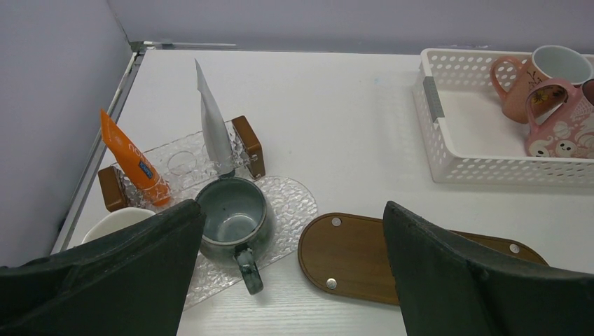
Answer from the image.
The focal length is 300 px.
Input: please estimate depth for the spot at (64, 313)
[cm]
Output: Estimated at 6.4cm.
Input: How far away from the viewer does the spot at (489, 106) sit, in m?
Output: Roughly 0.527m from the viewpoint.
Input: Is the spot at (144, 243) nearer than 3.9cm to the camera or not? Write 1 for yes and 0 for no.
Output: 0
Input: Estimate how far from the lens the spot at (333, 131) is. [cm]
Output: Approximately 49.5cm.
